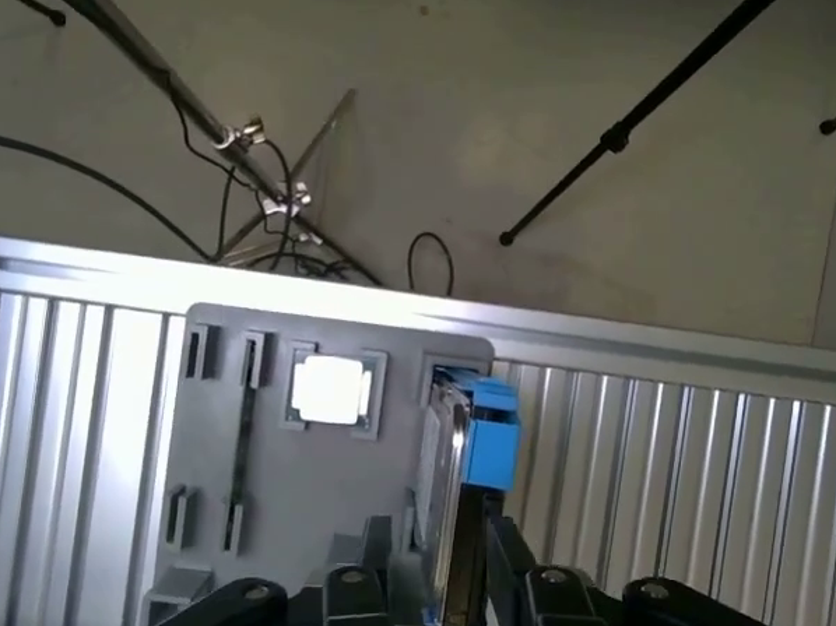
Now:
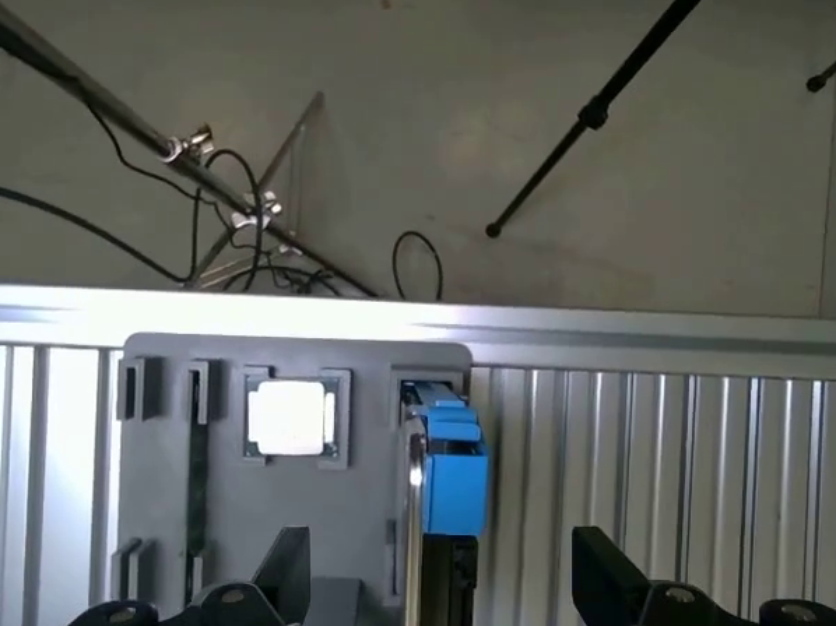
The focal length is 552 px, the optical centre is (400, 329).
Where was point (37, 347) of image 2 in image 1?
[107, 307]
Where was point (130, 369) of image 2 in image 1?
[195, 334]
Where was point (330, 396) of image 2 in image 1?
[368, 373]
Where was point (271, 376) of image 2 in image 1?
[316, 351]
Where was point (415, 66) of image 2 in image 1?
[447, 73]
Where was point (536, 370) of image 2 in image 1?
[549, 369]
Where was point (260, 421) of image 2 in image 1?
[304, 390]
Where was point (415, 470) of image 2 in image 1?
[458, 433]
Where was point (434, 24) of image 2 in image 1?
[468, 34]
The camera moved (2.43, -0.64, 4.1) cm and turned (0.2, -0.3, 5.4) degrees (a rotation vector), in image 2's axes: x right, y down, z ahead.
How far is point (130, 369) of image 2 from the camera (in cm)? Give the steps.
Match in image 1: (195, 334)
Lens distortion: small
Corrected for the turn = (195, 334) rotated by (-0.2, 0.3, -5.4) degrees = (200, 355)
Disparity in x = 200 - 130 = 70 px
Pixels from centre = 200 - 400 = -200 px
Depth = (focal length * move right - pixels from centre * move ahead) / disparity = (552 * 2.43 - (-200) * 4.1) / 70 = (1341.36 - (-820)) / 70 = 2161.36 / 70 = 30.9 cm
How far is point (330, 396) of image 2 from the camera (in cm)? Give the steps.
Match in image 1: (368, 373)
Lens distortion: small
Corrected for the turn = (368, 373) rotated by (-0.2, 0.3, -5.4) degrees = (375, 378)
Disparity in x = 375 - 330 = 45 px
Pixels from centre = 375 - 400 = -25 px
Depth = (focal length * move right - pixels from centre * move ahead) / disparity = (552 * 2.43 - (-25) * 4.1) / 45 = (1341.36 - (-102.5)) / 45 = 1443.86 / 45 = 32.1 cm
